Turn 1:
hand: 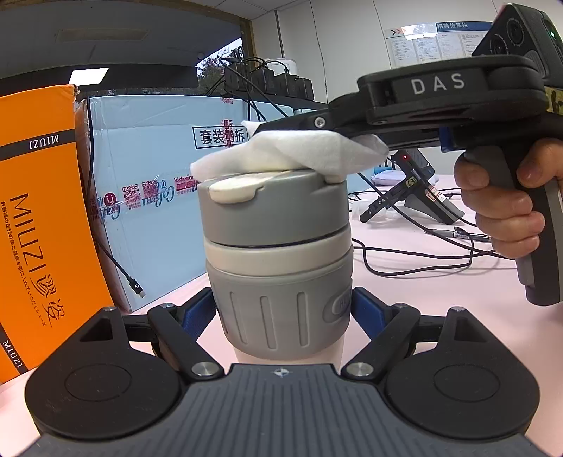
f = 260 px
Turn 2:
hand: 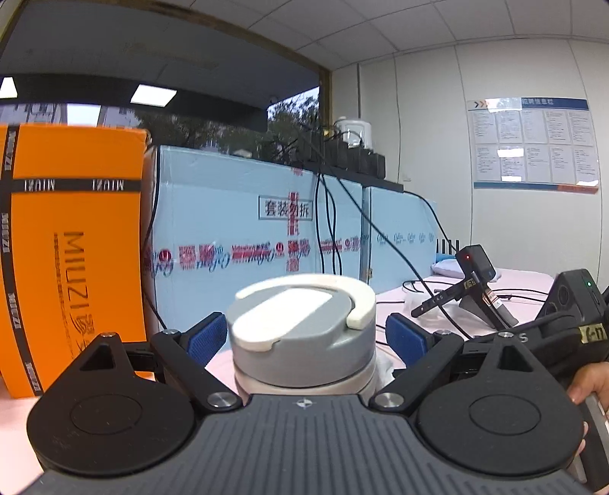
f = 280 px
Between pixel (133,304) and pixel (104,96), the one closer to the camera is pixel (133,304).
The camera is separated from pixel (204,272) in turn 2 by 14.9 inches.
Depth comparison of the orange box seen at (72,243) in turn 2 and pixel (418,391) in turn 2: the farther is the orange box seen at (72,243) in turn 2.
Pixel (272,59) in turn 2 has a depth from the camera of 102.6 inches.
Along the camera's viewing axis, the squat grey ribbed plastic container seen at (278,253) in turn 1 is 3.7 inches out.
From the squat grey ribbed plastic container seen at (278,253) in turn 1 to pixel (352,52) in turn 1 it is 109.7 inches.
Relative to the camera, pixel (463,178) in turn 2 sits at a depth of 85.4 inches.
